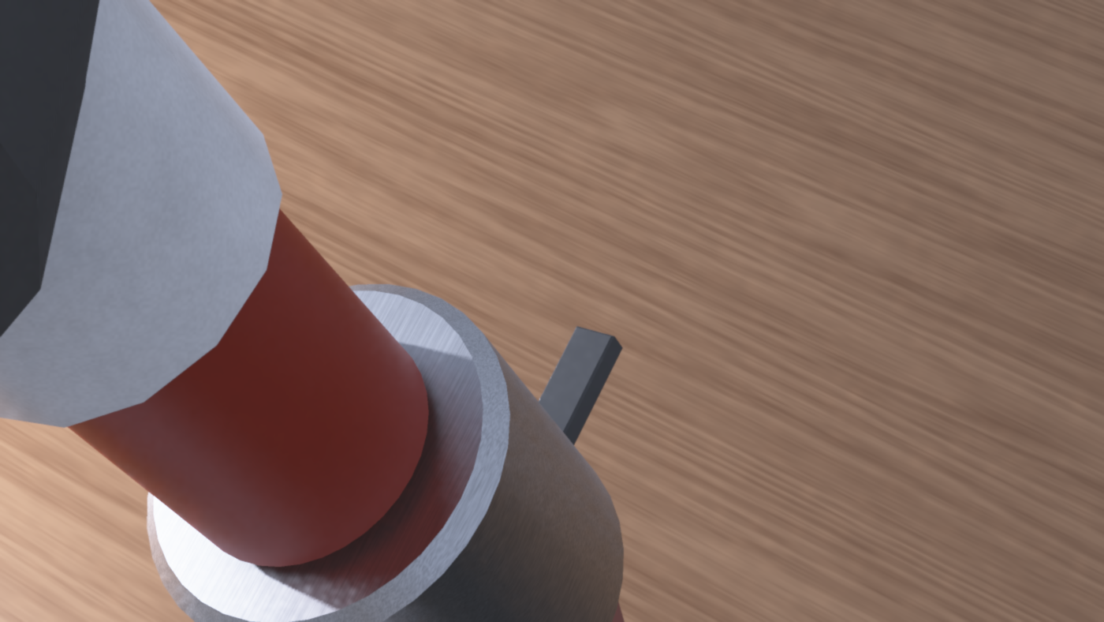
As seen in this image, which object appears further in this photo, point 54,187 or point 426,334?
point 426,334

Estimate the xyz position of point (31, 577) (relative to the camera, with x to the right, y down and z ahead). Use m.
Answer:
(-0.180, 0.092, 0.667)

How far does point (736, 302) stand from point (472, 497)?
0.422 metres

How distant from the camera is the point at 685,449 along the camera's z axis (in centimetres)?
69.1

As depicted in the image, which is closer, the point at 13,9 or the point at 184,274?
the point at 13,9

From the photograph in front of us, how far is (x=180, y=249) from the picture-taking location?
256mm

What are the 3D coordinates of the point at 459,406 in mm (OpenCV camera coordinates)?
(-16, 16, 327)

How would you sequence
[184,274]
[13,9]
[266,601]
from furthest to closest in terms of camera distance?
[266,601]
[184,274]
[13,9]

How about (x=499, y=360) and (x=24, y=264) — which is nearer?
(x=24, y=264)

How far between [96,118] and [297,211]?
1.741ft

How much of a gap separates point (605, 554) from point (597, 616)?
0.038 feet

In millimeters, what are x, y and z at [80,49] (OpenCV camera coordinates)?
(-55, -31, 225)

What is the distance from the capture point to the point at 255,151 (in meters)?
0.275

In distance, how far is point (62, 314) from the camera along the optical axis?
24.9cm

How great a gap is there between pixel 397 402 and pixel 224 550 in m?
0.040

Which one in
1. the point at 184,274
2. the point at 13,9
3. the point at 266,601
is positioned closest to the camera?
the point at 13,9

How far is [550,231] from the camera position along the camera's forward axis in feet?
2.479

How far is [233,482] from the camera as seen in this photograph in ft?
0.970

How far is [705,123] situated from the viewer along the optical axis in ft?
2.587

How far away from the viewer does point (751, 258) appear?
744mm

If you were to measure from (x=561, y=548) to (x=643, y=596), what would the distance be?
318 mm

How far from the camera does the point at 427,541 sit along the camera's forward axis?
316 millimetres

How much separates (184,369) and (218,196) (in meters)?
0.025
